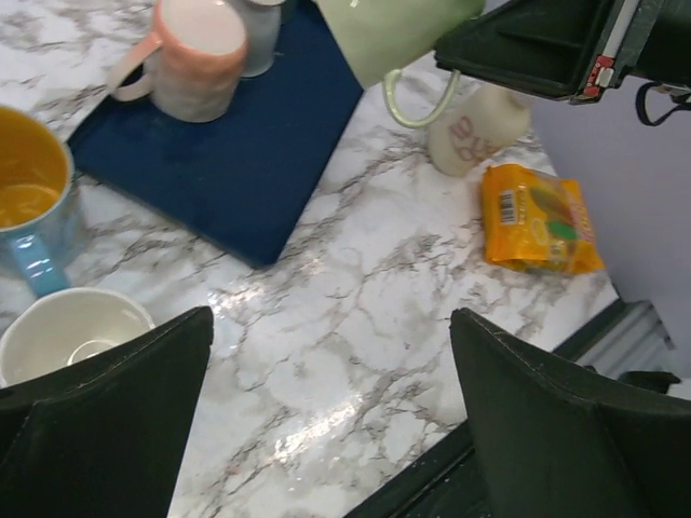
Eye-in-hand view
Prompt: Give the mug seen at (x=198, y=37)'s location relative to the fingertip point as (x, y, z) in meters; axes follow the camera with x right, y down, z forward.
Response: (-0.124, -0.216, 0.214)

